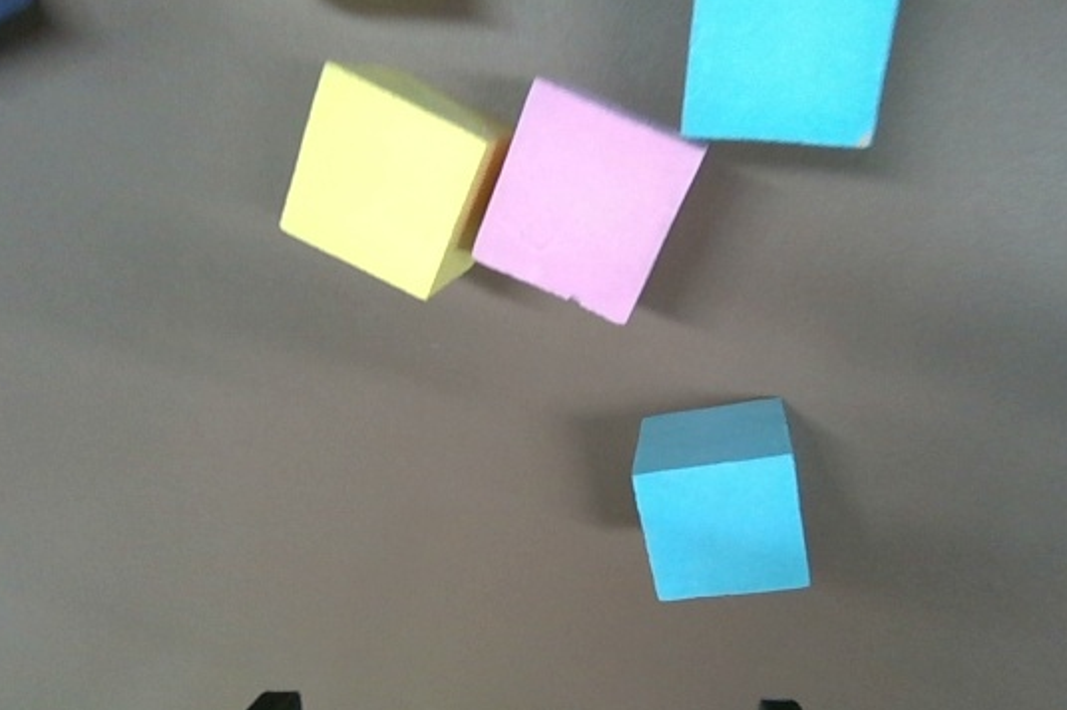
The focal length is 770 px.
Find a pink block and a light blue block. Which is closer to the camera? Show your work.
Pink block: at (588, 197), depth ≈ 25.8 cm
Light blue block: at (723, 500), depth ≈ 29.6 cm
Comparison: 25.8 < 29.6
Closer to the camera: pink block
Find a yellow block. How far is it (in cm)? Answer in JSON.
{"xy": [389, 177], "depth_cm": 26.2}
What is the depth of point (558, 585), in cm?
39.5
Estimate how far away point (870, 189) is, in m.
0.298
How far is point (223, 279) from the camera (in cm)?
35.5
